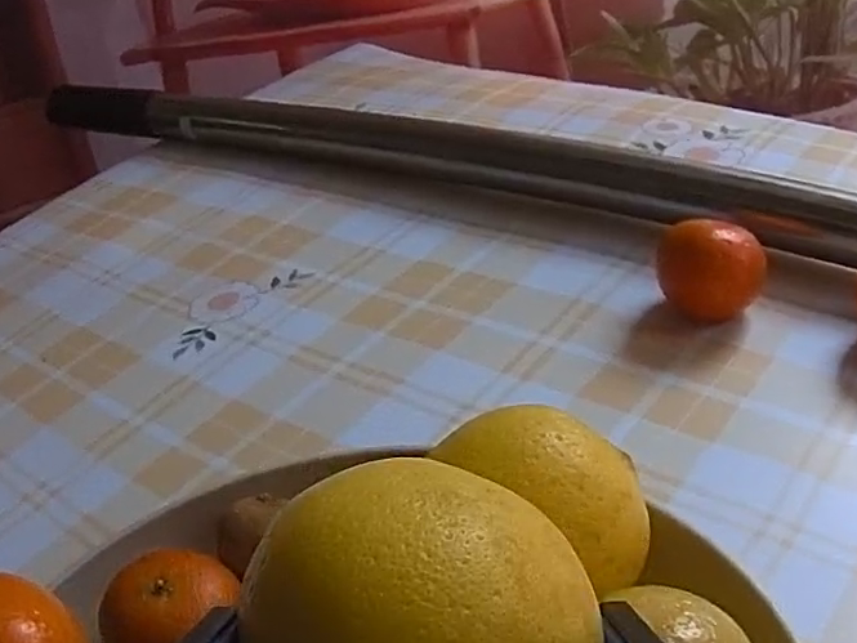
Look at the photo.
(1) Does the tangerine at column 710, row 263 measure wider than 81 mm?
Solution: No.
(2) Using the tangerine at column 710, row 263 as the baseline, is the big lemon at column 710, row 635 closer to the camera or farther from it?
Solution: closer
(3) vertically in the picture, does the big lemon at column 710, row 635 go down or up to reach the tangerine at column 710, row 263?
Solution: up
